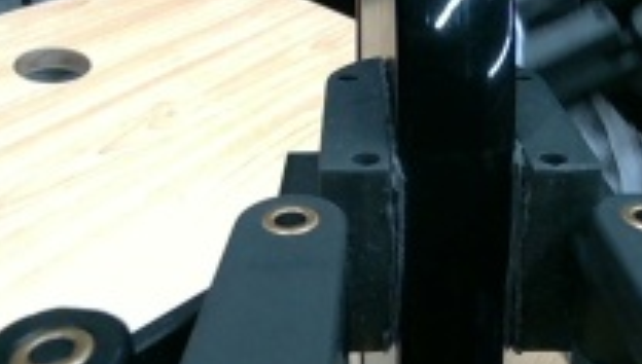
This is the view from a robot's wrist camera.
From where this photo was taken, how far away is the plate at (439, 1)?
1: 31 millimeters
2: 131 millimeters
3: 50 millimeters
4: 81 millimeters
4: 81 millimeters
Is the distance from the camera to the spot at pixel (479, 168) greater than the distance to the spot at pixel (220, 35)?
1: Yes
2: No
2: No
What is the Euclidean distance between the spot at pixel (439, 7) and the spot at pixel (220, 35)?
1: 495 millimeters
2: 792 millimeters
3: 1268 millimeters
4: 309 millimeters
1: 495 millimeters
Compared with the spot at pixel (563, 140), is the spot at pixel (248, 149) farther from the camera?
1: Yes
2: No
1: Yes
Would you say the spot at pixel (131, 273) or the spot at pixel (439, 7) is farther from the camera?
1: the spot at pixel (439, 7)
2: the spot at pixel (131, 273)
2: the spot at pixel (131, 273)
Find the depth of the spot at pixel (600, 282).
1: 72 millimeters
2: 319 millimeters
3: 152 millimeters
1: 72 millimeters
